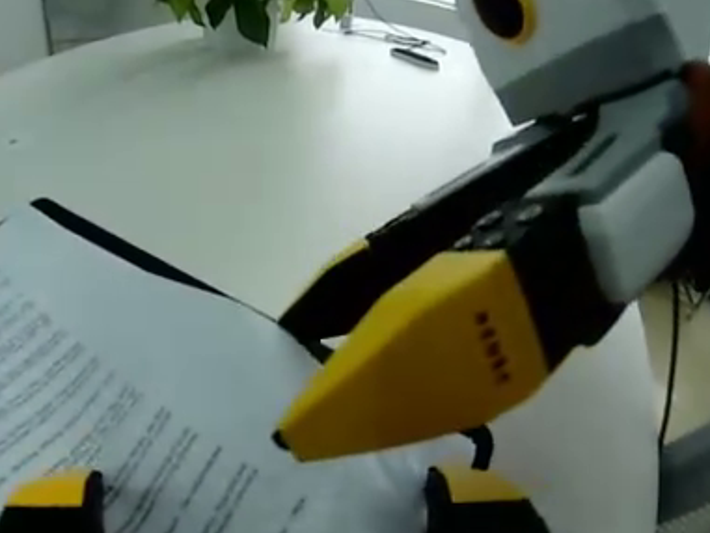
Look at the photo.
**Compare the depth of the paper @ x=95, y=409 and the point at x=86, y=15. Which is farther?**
the point at x=86, y=15

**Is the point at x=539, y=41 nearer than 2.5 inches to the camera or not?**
no

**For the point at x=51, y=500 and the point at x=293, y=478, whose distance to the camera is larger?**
the point at x=293, y=478

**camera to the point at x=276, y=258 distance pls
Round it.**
8 inches

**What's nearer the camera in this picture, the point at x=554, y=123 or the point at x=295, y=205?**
the point at x=554, y=123

